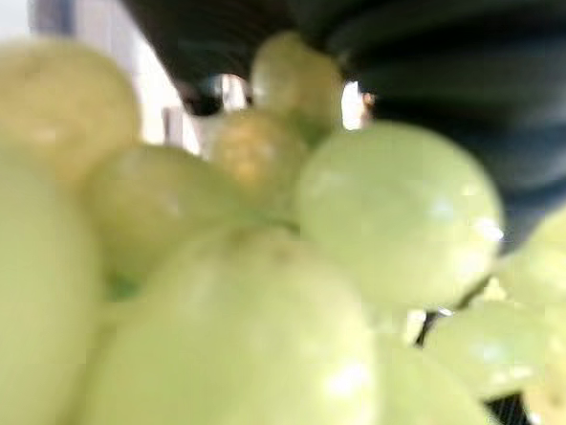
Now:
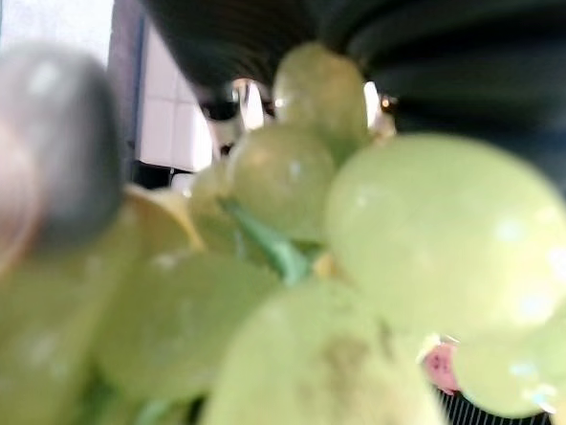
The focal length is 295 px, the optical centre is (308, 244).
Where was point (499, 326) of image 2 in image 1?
moved
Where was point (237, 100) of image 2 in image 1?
on the gripper
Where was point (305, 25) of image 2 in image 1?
on the gripper
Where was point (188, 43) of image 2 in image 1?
on the gripper
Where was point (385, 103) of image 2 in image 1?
on the gripper
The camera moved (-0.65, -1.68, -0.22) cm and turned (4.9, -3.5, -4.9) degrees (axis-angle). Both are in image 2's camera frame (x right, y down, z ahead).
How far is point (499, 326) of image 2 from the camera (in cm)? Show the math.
In image 1: it moved, so can't triangulate
Depth ≈ 4.0 cm
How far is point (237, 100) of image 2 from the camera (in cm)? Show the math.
In image 1: it moves with the camera, so can't triangulate
Depth ≈ 9.2 cm
